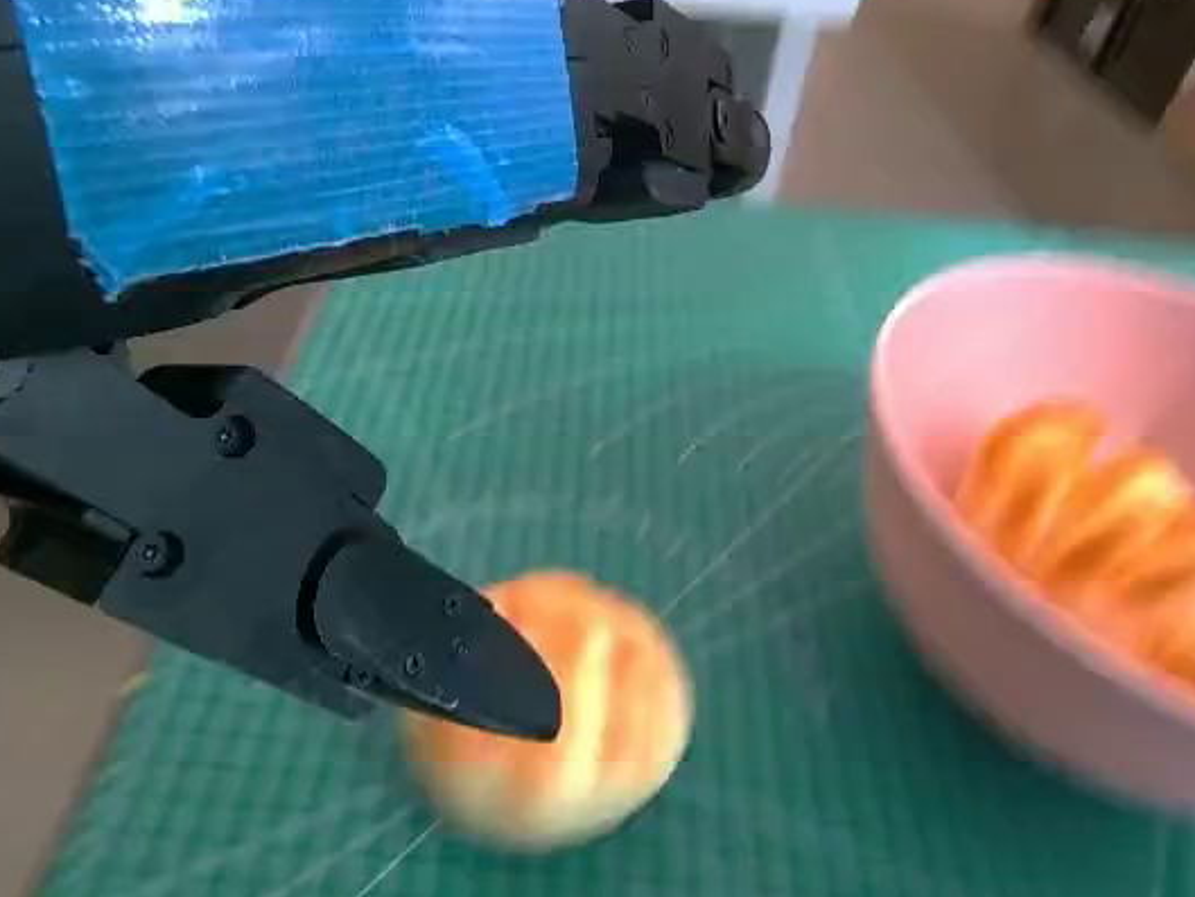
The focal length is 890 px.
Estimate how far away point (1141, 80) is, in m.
2.42
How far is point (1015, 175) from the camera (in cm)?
210.9
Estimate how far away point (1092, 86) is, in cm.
261.9
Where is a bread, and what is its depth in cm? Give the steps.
Position in the image: (520, 794)
Edges: (474, 837), (632, 602)
Size in the image = √((632 - 474)² + (837 - 602)²) = 283 px
Actual size ≈ 7.4 cm
Distance = focal length · actual size / size in the image = 890 · 7.4 / 283 = 23.3 cm
